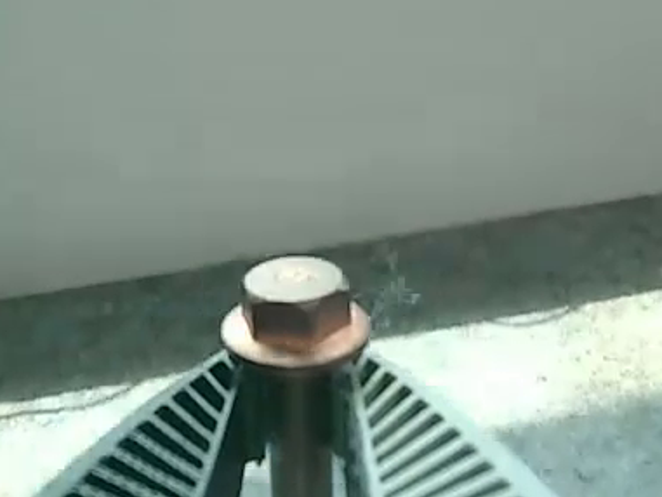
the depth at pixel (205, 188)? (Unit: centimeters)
about 47.9 centimeters

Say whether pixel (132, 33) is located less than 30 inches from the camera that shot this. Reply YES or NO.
YES

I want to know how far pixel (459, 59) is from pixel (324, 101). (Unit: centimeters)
about 8.5 centimeters

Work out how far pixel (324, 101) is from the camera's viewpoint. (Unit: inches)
about 18.3 inches

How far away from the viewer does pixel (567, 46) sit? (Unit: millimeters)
about 477 millimeters

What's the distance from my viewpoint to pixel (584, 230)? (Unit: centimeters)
about 51.0 centimeters

